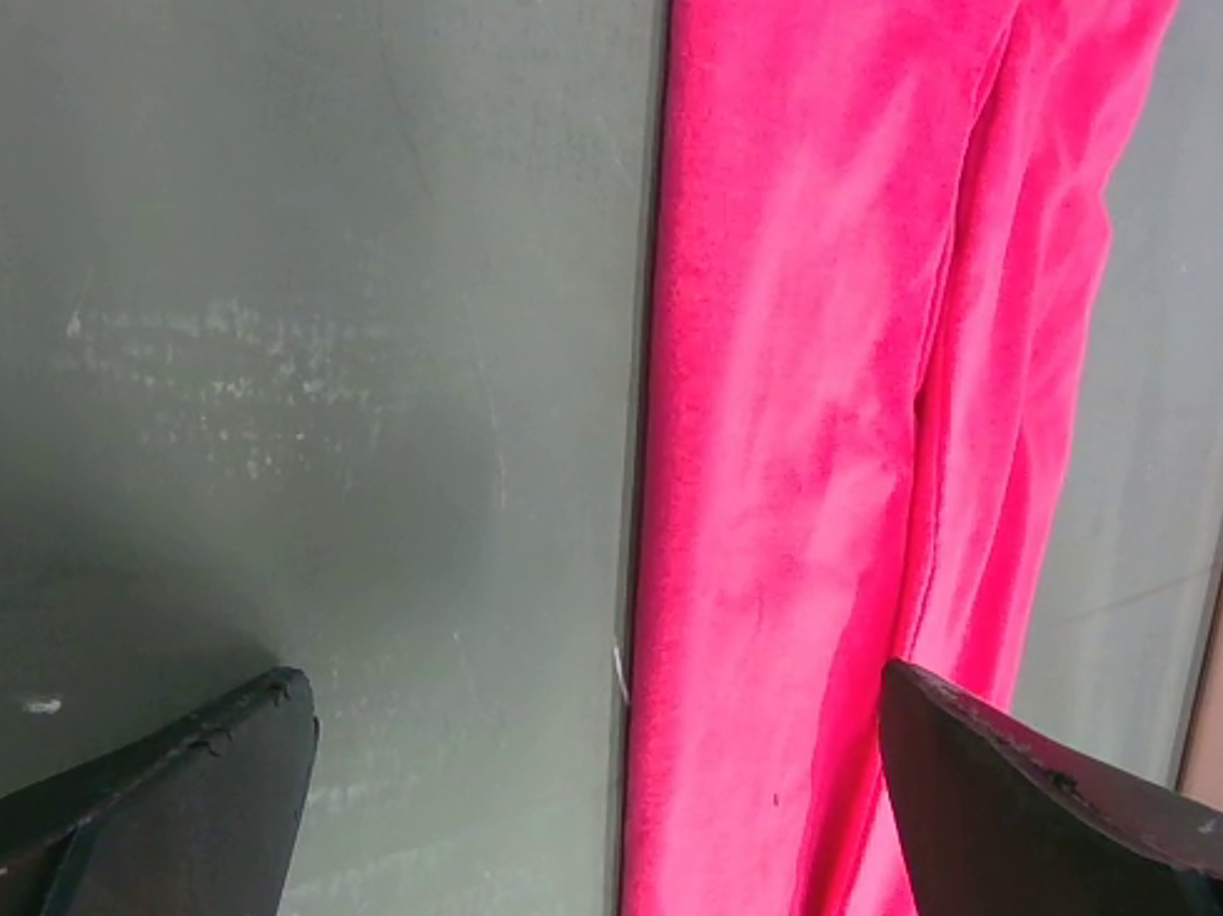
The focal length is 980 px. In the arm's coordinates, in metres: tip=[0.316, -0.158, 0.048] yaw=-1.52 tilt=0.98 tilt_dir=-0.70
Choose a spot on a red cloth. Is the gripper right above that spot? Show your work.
Red cloth: pixel (897, 136)
Where the gripper would land: (453, 642)
Offset right in the picture ≈ 0.119 m
Offset up in the picture ≈ 0.098 m
Picture right, in the arm's axes = (cos(yaw), sin(yaw)) = (cos(-1.52), sin(-1.52)) = (0.051, -0.999)
Picture up, in the arm's axes = (-sin(yaw), cos(yaw)) = (0.999, 0.051)
Move = offset right × picture right + offset up × picture up = 0.119 × (0.051, -0.999) + 0.098 × (0.999, 0.051) = (0.104, -0.114) m
Goal = tip + move = (0.316, -0.158) + (0.104, -0.114) = (0.420, -0.272) m
Distance to move = √(0.104² + (-0.114)²) = 0.154 m
Lined up (within 0.02 m)? 0.154 ≥ 0.02, so no
